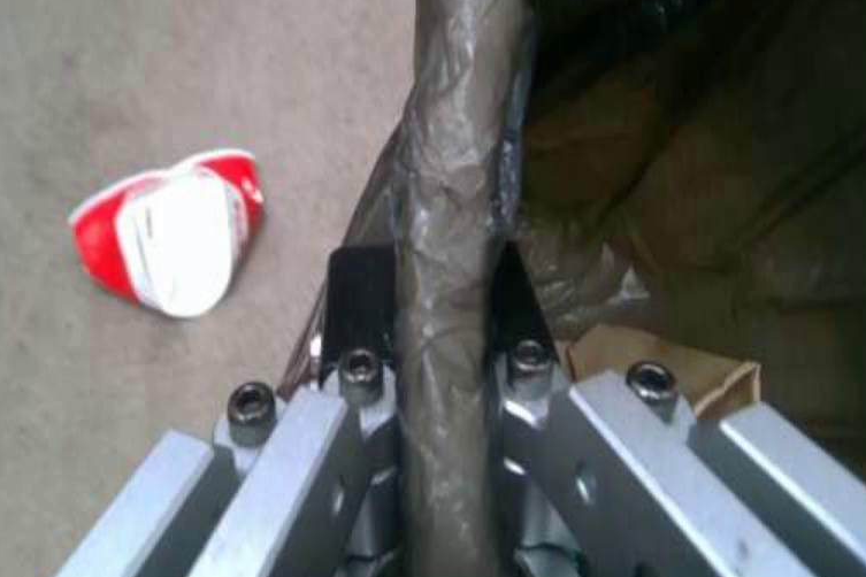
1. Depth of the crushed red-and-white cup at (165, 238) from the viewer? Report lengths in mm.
463 mm
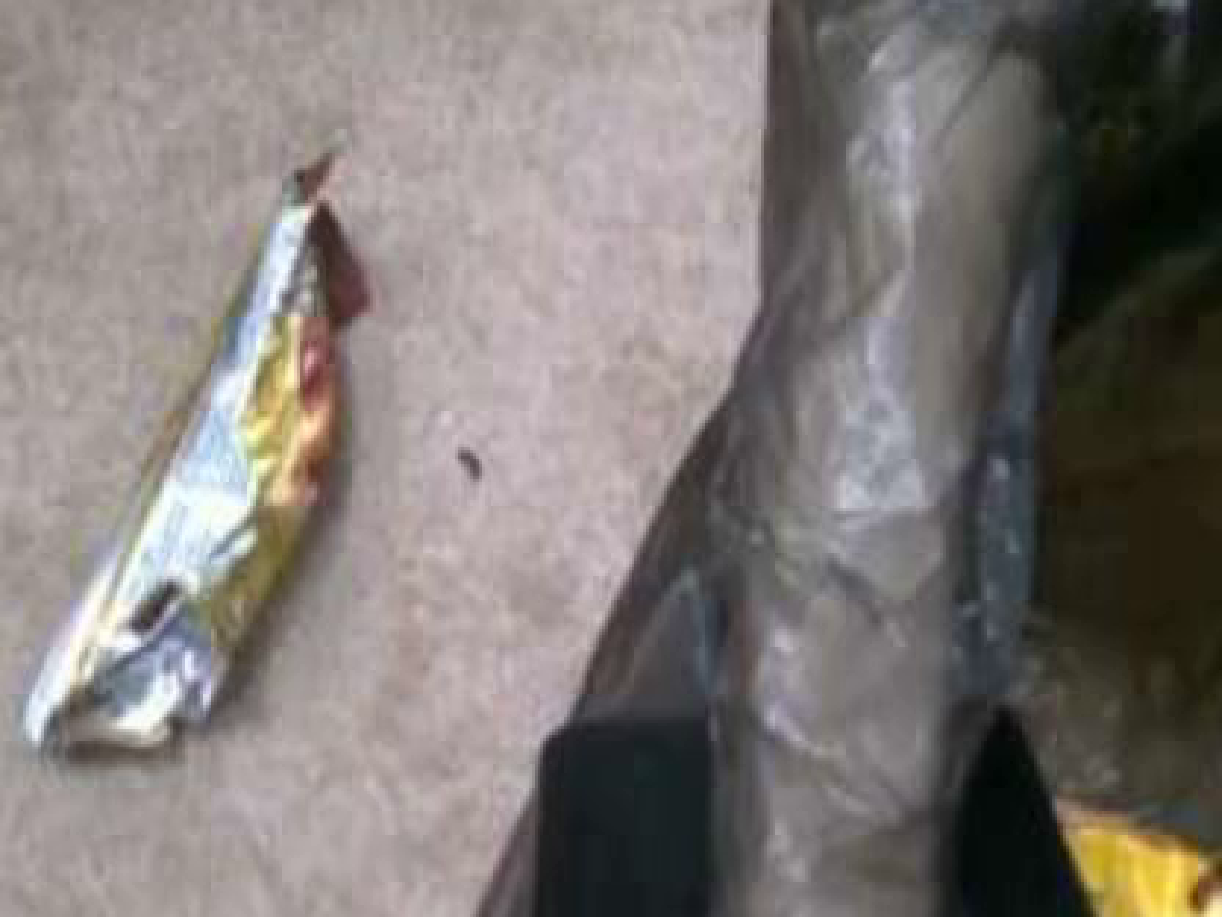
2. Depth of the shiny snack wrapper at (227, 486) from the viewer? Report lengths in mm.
485 mm
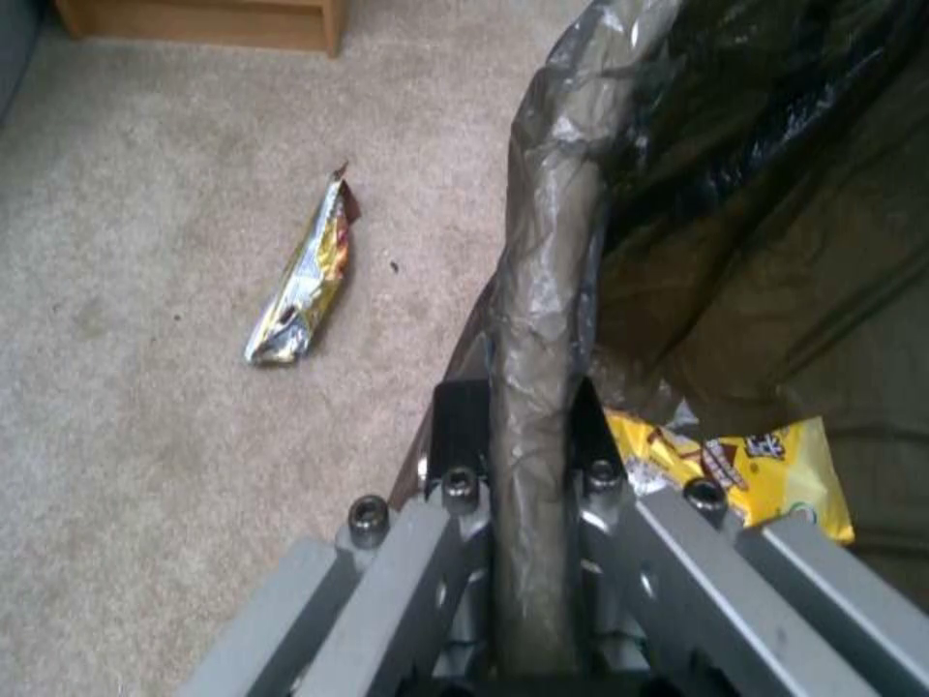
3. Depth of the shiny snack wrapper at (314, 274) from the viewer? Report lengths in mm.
469 mm
